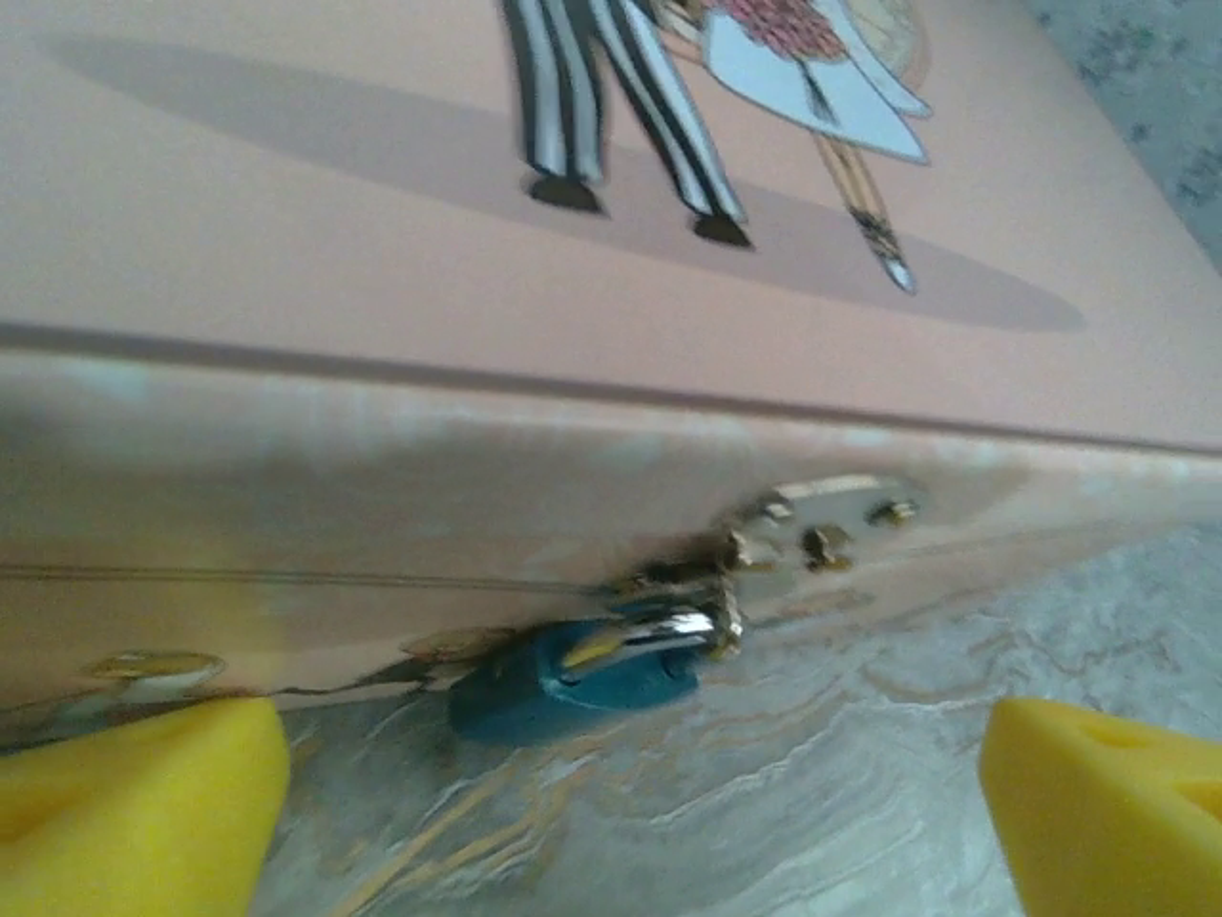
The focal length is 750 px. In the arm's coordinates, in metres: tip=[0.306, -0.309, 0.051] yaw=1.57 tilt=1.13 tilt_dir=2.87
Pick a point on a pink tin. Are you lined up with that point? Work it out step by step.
Pink tin: at (575, 325)
Where the gripper would land if lowered vertically: (522, 791)
Gap right in the picture ~ -0.033 m (measured in the arm's xy plane; from this camera angle, the point appears right of the landing spot)
Gap up in the picture ~ 0.012 m
Picture right, in the arm's axes = (cos(yaw), sin(yaw)) = (cos(1.57), sin(1.57)) = (0.001, 1.000)
Picture up, in the arm's axes = (-sin(yaw), cos(yaw)) = (-1.000, 0.001)
Move = gap right * picture right + gap up * picture up = -0.033 * (0.001, 1.000) + 0.012 * (-1.000, 0.001) = (-0.012, -0.033) m
New position = tip + move = (0.306, -0.309) + (-0.012, -0.033) = (0.294, -0.342) m
Distance to move = sqrt((-0.012)**2 + (-0.033)**2) = 0.035 m
Lined up (within 0.02 m)? 0.035 >= 0.02, so no
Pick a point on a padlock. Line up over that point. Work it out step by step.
Padlock: at (583, 673)
Where the gripper would land if lowered vertically: (522, 791)
Gap right in the picture ~ -0.010 m (measured in the arm's xy plane; from this camera angle, the point appears right of the landing spot)
Gap up in the picture ~ 0.005 m
Picture right, in the arm's axes = (cos(yaw), sin(yaw)) = (cos(1.57), sin(1.57)) = (0.001, 1.000)
Picture up, in the arm's axes = (-sin(yaw), cos(yaw)) = (-1.000, 0.001)
Move = gap right * picture right + gap up * picture up = -0.010 * (0.001, 1.000) + 0.005 * (-1.000, 0.001) = (-0.005, -0.010) m
New position = tip + move = (0.306, -0.309) + (-0.005, -0.010) = (0.301, -0.319) m
Distance to move = sqrt((-0.005)**2 + (-0.010)**2) = 0.011 m
Lined up already (within 0.02 m)? 0.011 < 0.02, so yes
